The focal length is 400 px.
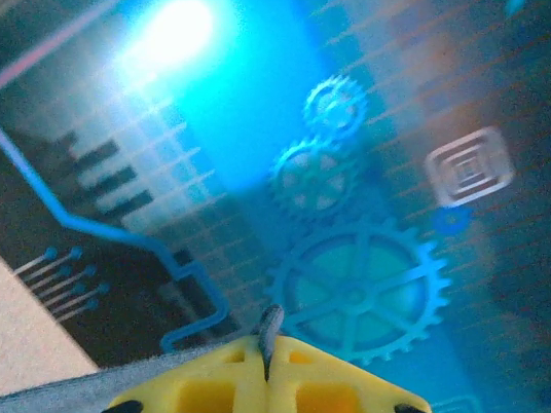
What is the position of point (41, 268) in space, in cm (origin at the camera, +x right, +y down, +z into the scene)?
(-38.8, 10.3, 64.5)

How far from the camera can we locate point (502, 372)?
670 millimetres

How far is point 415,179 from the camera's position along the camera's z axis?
54.8cm

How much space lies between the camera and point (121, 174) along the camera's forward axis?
573 mm

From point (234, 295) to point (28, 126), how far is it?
1.294 feet

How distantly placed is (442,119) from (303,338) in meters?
0.404

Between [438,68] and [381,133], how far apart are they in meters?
0.099

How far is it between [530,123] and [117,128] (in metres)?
0.538

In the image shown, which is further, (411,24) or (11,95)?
(11,95)

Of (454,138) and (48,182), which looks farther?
(48,182)

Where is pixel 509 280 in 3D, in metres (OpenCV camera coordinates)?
(0.347, 0.111, 0.599)

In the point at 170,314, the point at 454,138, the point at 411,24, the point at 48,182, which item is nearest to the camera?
the point at 411,24

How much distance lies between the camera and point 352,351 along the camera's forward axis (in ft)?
2.223

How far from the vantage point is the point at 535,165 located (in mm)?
527

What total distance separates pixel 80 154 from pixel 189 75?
0.201 meters

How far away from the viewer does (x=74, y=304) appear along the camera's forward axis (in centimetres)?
67.0

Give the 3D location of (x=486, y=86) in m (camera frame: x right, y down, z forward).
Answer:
(0.256, -0.145, 0.492)

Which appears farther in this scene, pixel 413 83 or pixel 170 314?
pixel 170 314

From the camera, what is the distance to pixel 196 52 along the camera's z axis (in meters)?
0.500

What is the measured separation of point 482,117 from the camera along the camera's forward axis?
1.666ft

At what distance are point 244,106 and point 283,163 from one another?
0.093 metres

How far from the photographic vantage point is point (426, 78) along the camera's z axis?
494mm

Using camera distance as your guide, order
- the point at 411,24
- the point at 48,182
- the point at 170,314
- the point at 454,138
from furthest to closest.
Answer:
1. the point at 170,314
2. the point at 48,182
3. the point at 454,138
4. the point at 411,24
